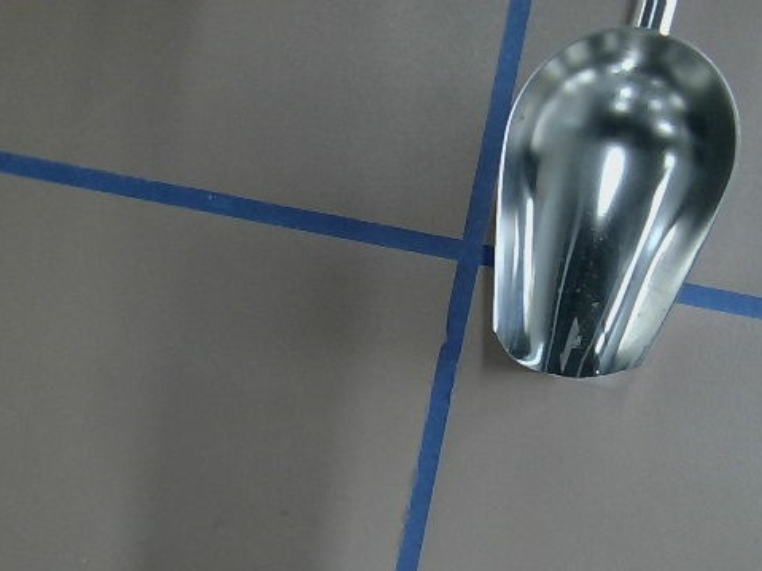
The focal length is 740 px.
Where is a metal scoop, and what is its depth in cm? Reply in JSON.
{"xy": [622, 128], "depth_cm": 31.5}
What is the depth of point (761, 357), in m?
0.35
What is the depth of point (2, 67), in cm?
35.0
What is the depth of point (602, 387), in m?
0.35
